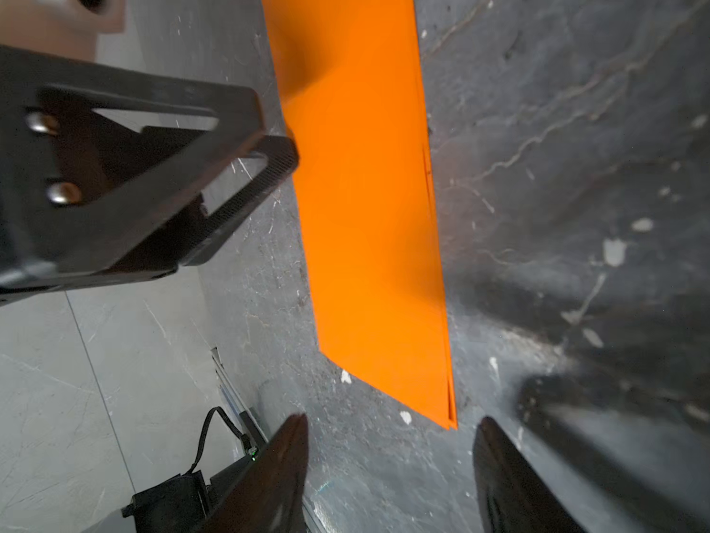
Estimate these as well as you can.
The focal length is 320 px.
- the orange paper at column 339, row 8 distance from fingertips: 0.135 m
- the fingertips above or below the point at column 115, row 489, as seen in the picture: above
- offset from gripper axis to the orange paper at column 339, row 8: 0.017 m left, 0.108 m up
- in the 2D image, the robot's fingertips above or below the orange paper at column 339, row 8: below
